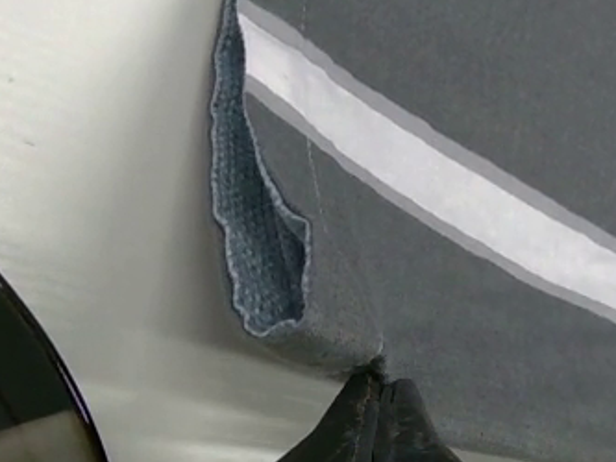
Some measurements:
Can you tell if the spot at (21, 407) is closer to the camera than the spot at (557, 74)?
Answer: yes
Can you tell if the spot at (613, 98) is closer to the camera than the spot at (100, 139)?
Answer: no
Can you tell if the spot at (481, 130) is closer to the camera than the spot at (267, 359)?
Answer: no
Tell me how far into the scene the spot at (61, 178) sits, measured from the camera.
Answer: approximately 178 mm
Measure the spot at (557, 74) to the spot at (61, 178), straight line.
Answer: approximately 175 mm
